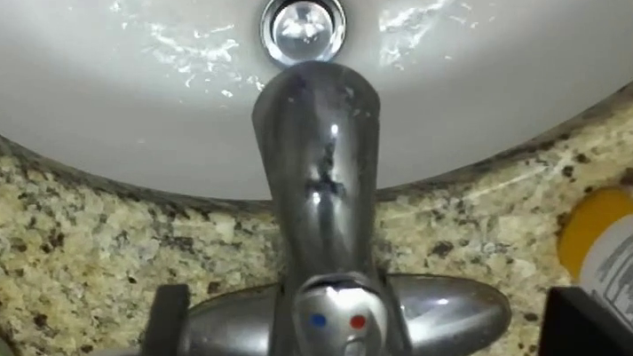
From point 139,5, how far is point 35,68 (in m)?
0.056

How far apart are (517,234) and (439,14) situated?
0.101m

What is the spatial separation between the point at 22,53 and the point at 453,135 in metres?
0.194

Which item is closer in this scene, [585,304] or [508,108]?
[585,304]

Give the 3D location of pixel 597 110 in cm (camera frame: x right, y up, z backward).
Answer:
(11.6, 2.7, -28.9)

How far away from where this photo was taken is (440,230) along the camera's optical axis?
297mm

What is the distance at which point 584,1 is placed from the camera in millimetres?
285

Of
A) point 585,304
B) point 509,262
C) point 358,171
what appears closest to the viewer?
point 585,304

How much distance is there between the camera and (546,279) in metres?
0.308

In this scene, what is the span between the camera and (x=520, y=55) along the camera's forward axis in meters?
0.290

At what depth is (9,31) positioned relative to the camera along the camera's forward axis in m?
0.282

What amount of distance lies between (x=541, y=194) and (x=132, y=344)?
20.4cm

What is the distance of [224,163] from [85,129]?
6.6 centimetres

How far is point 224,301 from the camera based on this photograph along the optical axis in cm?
30.2

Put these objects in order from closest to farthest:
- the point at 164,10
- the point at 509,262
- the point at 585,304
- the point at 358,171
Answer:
the point at 585,304 < the point at 358,171 < the point at 164,10 < the point at 509,262

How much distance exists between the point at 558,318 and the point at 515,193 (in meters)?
0.139

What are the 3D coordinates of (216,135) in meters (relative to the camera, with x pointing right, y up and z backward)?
(-0.047, 0.020, -0.302)

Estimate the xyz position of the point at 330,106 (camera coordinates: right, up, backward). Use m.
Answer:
(0.004, 0.022, -0.202)

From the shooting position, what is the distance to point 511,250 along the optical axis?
11.88 inches

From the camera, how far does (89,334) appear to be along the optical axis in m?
0.313

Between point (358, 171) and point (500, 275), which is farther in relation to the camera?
point (500, 275)

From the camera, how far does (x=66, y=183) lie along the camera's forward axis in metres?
0.283
